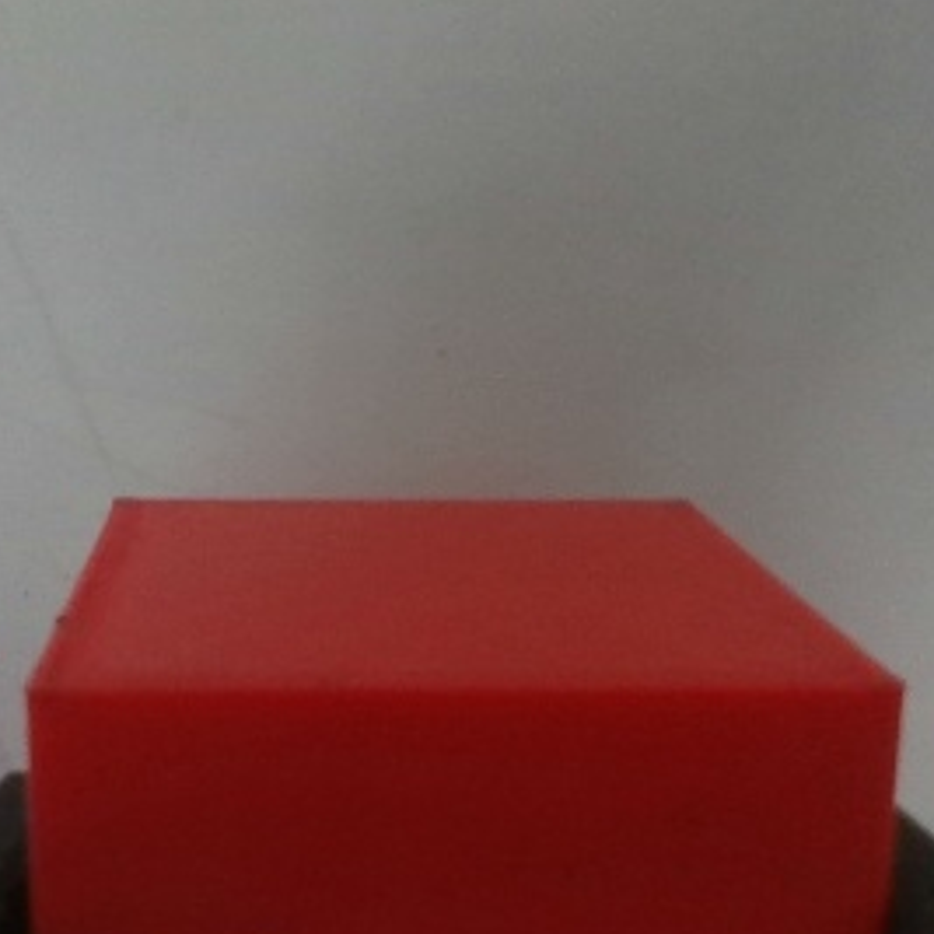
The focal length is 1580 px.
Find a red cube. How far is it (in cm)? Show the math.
Pixel: (463, 792)
Endpoints: (29, 813), (893, 813)
Apparent size = 893 - 29 = 864 px
True size: about 5.1 cm
Depth = focal length * true size / apparent size = 1580 * 5.1 / 864 = 9.3 cm
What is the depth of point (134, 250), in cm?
15.6
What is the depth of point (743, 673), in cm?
9.2
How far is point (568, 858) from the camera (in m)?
0.090
